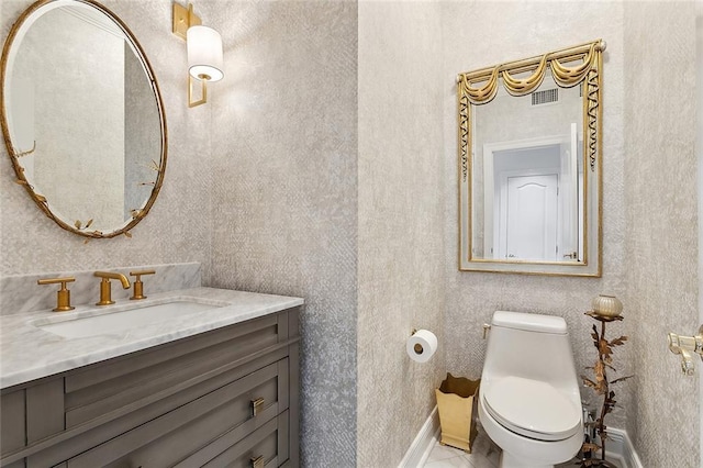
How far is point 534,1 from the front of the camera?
2.06m

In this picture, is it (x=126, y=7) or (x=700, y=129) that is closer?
(x=700, y=129)

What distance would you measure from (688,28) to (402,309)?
57.5 inches

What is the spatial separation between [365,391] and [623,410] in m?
1.57

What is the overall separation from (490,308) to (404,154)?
45.3 inches

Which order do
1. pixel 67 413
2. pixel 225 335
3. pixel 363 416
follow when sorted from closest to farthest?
1. pixel 67 413
2. pixel 225 335
3. pixel 363 416

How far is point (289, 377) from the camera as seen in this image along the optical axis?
127 centimetres

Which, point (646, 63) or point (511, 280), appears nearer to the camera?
point (646, 63)

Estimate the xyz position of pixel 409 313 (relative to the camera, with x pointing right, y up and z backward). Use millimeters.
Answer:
(286, -395, -1700)

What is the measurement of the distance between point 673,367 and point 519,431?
61 cm

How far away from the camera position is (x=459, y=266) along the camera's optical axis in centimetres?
222

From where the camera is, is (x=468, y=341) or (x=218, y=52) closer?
(x=218, y=52)

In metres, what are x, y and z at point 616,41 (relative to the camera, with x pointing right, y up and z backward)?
(1.44, 1.04, -1.86)

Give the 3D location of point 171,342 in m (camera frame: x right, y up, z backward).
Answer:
(-0.46, -0.28, -0.88)

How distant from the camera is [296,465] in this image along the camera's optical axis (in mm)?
1305

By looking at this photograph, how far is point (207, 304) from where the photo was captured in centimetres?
136

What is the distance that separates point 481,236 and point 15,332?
2.14 metres

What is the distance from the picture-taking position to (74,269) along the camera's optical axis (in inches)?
47.8

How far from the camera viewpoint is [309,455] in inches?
53.6

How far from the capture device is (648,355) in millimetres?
1525

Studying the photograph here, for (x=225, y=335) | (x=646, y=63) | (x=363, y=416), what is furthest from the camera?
(x=646, y=63)

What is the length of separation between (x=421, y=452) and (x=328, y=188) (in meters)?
1.49

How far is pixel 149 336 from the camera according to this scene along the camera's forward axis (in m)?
0.83
